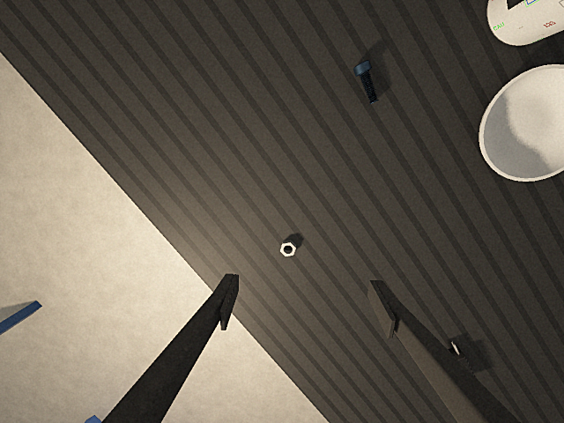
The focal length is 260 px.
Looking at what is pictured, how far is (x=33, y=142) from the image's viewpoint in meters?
1.022

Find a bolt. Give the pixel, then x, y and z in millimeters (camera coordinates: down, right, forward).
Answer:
[366,79], at (-123, 79, 243)

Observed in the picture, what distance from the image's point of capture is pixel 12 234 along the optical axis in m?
1.141

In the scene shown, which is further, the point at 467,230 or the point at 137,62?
the point at 467,230

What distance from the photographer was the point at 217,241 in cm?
31.0

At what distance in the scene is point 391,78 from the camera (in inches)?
9.88

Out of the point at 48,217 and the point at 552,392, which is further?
the point at 48,217

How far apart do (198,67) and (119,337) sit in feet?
4.682

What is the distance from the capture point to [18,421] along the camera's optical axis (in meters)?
1.465

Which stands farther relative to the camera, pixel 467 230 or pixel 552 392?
pixel 552 392

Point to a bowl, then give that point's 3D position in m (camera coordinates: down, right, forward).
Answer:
(526, 126), at (-0.082, 0.235, 0.250)

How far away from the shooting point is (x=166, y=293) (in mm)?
1168

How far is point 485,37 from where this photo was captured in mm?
237

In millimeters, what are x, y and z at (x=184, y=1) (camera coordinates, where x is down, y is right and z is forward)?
(-198, -92, 245)

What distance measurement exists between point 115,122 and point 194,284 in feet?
3.219

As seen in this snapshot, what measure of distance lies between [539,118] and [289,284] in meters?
0.304

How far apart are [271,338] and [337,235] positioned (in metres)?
0.166

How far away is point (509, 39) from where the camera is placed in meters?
0.226

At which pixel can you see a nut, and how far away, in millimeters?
[286, 252], 302 millimeters

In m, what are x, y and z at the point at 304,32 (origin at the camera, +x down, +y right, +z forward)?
(-0.169, 0.021, 0.245)
